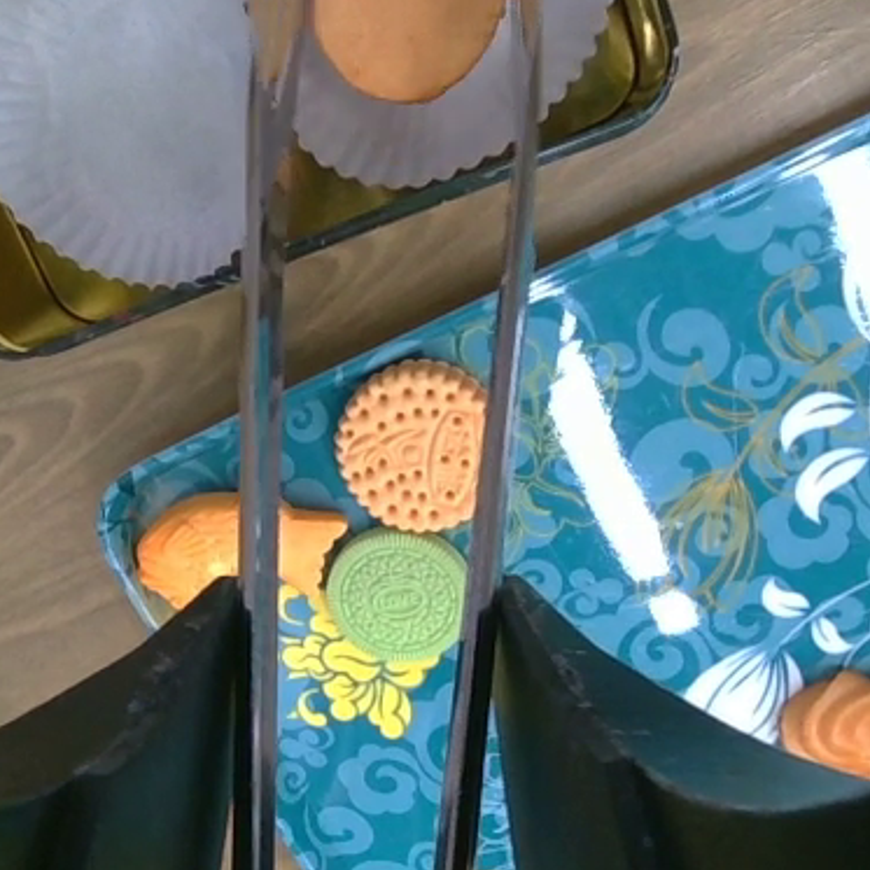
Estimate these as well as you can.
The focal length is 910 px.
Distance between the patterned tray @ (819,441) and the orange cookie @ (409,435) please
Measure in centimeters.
about 11.4 centimeters
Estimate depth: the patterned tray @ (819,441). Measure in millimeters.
about 252 millimeters
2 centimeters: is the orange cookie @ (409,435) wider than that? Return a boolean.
true
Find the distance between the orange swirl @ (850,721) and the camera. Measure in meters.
about 0.268 meters
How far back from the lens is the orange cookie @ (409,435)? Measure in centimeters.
about 25.2 centimeters
